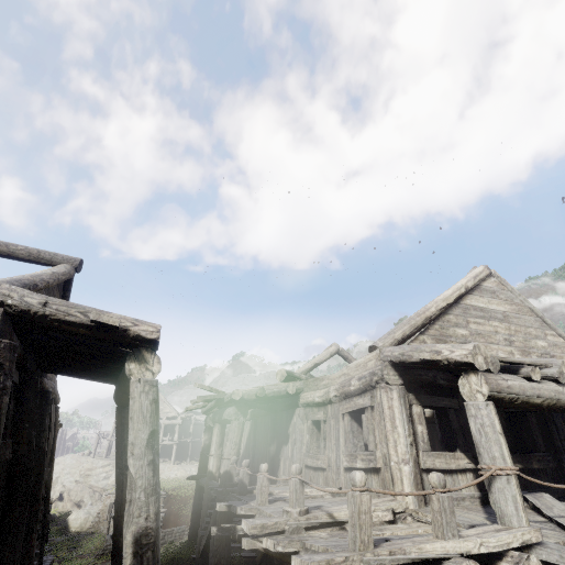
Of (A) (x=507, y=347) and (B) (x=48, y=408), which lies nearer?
(B) (x=48, y=408)

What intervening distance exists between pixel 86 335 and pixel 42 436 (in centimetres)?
446

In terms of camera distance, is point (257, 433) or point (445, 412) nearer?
point (445, 412)

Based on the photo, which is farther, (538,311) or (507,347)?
(538,311)

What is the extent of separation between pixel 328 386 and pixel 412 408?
2.86 metres

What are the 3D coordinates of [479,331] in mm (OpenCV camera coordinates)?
(5414, 1393, 9572)

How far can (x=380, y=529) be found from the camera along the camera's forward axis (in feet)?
17.5

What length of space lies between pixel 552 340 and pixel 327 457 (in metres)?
7.63

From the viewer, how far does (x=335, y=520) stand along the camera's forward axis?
5469 mm

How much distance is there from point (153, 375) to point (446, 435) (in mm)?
6330

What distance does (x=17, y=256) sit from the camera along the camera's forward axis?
31.2 feet

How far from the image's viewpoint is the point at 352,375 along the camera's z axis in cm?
874

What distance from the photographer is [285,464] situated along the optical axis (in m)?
11.3

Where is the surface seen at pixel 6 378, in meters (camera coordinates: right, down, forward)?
(-3.71, 1.31, 4.65)

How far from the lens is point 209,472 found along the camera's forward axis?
11.6m

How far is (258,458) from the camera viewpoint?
45.3 ft

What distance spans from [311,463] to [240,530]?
372 centimetres

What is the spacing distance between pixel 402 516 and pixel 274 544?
8.36 ft

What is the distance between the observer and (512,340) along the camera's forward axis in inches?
389

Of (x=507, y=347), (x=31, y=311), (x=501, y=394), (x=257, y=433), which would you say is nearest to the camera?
(x=31, y=311)

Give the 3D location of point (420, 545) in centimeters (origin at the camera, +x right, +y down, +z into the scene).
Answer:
(151, 290, 368)

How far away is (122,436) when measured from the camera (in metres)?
8.66

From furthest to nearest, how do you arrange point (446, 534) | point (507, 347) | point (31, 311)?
point (507, 347) > point (31, 311) > point (446, 534)
